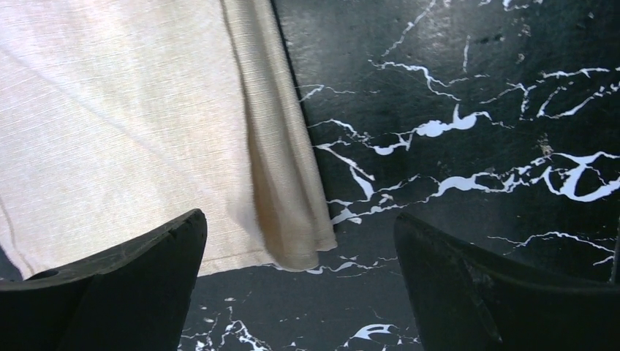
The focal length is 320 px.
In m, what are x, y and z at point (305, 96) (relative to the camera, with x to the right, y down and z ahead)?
(0.001, -0.043, 0.168)

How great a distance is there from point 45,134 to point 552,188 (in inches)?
11.85

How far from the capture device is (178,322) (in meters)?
0.117

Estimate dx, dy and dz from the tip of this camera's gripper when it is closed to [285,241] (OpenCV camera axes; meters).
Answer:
(-0.009, 0.019, 0.035)

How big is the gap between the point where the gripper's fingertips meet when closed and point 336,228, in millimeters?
50

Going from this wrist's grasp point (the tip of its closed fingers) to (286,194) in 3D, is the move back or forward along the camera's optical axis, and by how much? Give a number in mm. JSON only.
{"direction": "forward", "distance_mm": 28}

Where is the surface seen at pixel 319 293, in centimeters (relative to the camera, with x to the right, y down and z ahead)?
(1.0, 7.6, 21.0)

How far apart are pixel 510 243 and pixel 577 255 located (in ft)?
0.118

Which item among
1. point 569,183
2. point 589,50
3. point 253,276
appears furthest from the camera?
point 253,276

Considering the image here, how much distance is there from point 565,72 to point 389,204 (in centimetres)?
10.4

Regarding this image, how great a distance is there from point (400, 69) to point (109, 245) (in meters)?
0.217

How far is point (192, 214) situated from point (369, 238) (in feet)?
0.345

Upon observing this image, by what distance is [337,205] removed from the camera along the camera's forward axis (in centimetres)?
18.7

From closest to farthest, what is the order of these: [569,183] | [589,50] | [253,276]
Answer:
[589,50], [569,183], [253,276]

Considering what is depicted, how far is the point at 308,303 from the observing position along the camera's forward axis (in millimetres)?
215

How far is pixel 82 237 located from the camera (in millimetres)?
222

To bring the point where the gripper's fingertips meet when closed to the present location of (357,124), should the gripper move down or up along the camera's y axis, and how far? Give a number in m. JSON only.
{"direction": "up", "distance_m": 0.046}

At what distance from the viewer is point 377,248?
19.2 centimetres

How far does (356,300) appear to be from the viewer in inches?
8.17

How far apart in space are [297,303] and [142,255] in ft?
0.481

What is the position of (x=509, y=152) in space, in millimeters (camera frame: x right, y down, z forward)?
(106, -13, 161)

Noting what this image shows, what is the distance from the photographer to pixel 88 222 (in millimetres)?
218

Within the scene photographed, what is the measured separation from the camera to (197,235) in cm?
13.5

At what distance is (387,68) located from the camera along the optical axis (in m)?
0.157

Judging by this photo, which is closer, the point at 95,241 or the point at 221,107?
the point at 221,107

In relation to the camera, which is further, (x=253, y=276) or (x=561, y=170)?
(x=253, y=276)

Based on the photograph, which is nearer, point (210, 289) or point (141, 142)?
point (141, 142)
